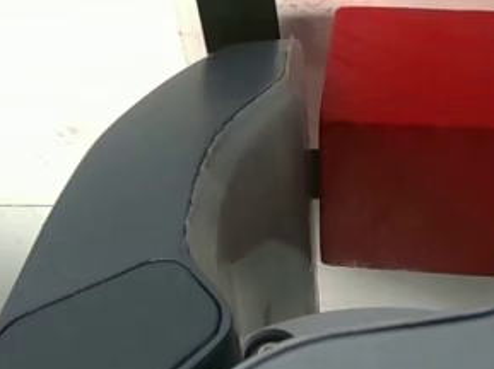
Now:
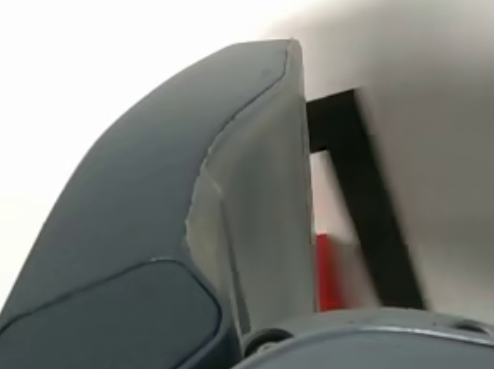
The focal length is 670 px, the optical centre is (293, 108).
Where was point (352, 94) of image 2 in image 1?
out of view
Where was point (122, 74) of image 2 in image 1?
out of view
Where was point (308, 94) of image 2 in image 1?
out of view
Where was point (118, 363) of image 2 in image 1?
on the gripper
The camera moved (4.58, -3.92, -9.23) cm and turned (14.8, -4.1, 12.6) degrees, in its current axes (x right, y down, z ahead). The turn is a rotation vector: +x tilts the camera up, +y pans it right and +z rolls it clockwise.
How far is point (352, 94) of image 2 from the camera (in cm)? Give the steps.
Same point in image 1: out of view, so can't triangulate
Depth by eye ≈ 21.3 cm
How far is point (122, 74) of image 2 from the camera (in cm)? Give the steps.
Same point in image 1: out of view, so can't triangulate
Depth by eye ≈ 21.4 cm
